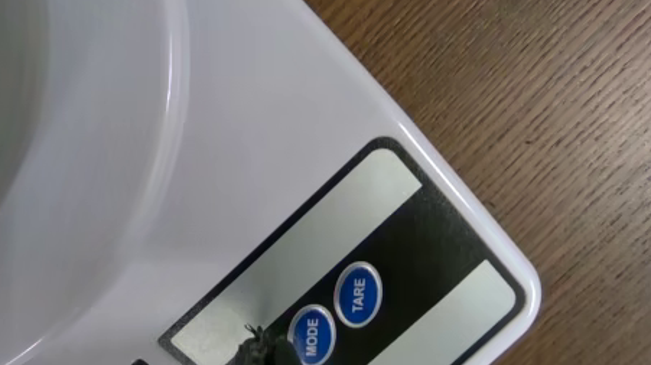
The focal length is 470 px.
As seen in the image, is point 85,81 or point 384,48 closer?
point 85,81

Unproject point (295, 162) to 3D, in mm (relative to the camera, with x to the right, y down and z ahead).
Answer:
(-7, -4, 101)

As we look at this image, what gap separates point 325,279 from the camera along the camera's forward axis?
10.5cm

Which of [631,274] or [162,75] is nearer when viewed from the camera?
[162,75]

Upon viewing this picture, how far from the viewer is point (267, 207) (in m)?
0.101

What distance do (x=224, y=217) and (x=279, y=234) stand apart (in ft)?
0.041

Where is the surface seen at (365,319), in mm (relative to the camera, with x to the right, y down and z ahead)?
(9, 32, 108)

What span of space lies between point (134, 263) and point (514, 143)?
10.0 centimetres

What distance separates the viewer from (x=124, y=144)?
88 mm

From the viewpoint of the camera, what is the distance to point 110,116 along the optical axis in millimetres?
86

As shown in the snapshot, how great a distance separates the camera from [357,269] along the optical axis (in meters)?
0.106

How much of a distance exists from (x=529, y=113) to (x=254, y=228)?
3.11 inches

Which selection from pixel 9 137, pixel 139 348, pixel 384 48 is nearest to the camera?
pixel 9 137

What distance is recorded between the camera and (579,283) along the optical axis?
0.133m

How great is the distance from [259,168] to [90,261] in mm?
40

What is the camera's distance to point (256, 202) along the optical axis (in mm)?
100

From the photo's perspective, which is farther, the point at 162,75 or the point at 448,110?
the point at 448,110

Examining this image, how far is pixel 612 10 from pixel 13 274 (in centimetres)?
15.5

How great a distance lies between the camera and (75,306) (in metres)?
0.095

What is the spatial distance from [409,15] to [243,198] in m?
0.065

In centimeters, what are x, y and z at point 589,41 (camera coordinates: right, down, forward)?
(6.8, -3.6, 12.9)

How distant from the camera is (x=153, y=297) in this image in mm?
99

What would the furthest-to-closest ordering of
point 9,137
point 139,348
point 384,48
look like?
1. point 384,48
2. point 139,348
3. point 9,137
